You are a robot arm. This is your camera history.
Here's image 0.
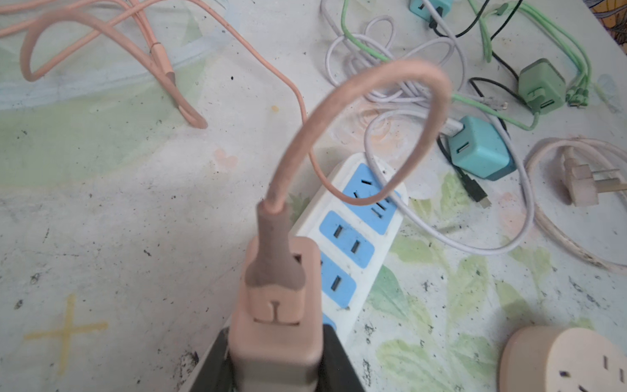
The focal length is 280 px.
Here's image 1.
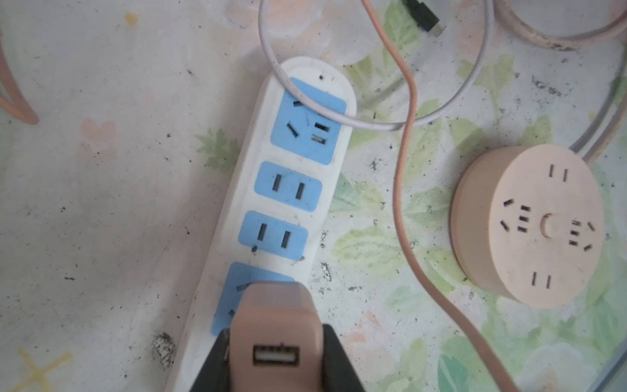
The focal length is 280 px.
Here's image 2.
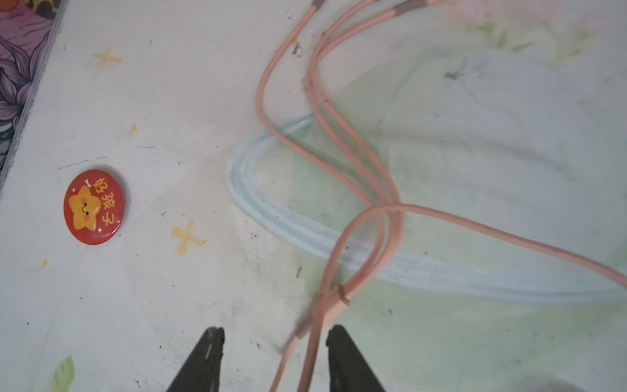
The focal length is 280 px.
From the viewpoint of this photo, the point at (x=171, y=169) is 18.7 cm away.
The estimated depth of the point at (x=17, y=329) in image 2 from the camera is 18.9 cm.
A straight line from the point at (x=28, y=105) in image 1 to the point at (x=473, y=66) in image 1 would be 26.2 cm long.
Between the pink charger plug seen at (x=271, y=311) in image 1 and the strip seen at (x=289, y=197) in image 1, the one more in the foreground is the pink charger plug.
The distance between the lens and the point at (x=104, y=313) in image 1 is 13.9 cm.
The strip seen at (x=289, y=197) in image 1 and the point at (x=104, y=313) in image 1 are 11.2 cm apart.
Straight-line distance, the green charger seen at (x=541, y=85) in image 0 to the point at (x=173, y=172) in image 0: 37.9 cm.
